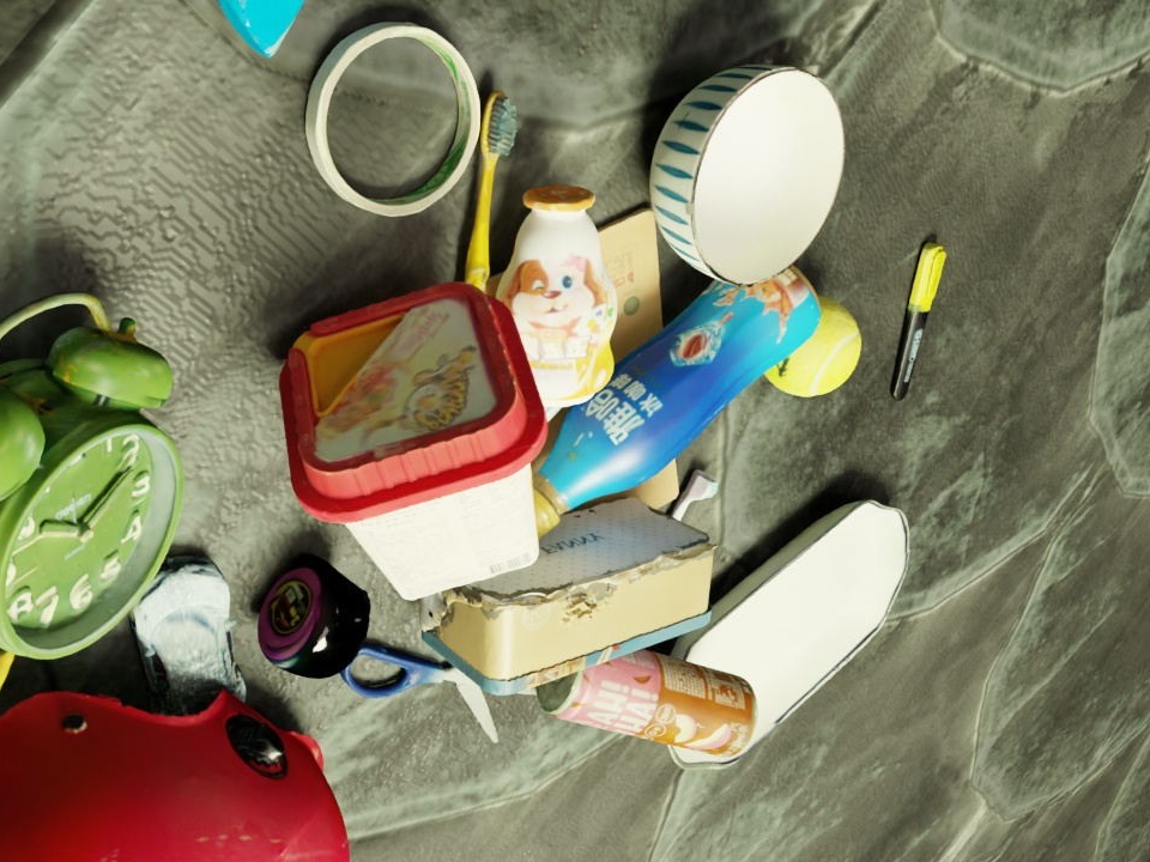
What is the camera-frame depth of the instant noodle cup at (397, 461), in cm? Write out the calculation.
Opposite edges: (415, 290), (415, 599)
Actual span parallel to the image plane ~ 15.0 cm
Span in pixels = 599 - 290 = 309 px
Focal length ~ 1100 px
Depth = focal length * actual span / span in pixels = 1100 * 15.0 / 309 = 53.4 cm
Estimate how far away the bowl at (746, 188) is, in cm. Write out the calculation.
Opposite edges: (746, 65), (746, 284)
Actual span parallel to the image plane ~ 12.1 cm
Span in pixels = 284 - 65 = 219 px
Depth = focal length * actual span / span in pixels = 1100 * 12.1 / 219 = 60.8 cm
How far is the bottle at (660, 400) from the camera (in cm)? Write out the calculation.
Opposite edges: (535, 511), (801, 274)
Actual span parallel to the image plane ~ 20.7 cm
Span in pixels = sqrt((801 - 535)**2 + (511 - 274)**2) = 356 px
Depth = focal length * actual span / span in pixels = 1100 * 20.7 / 356 = 64.0 cm
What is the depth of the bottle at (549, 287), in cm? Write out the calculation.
Opposite edges: (533, 188), (582, 402)
Actual span parallel to the image plane ~ 11.3 cm
Span in pixels = sqrt((582 - 533)**2 + (402 - 188)**2) = 220 px
Depth = focal length * actual span / span in pixels = 1100 * 11.3 / 220 = 56.5 cm
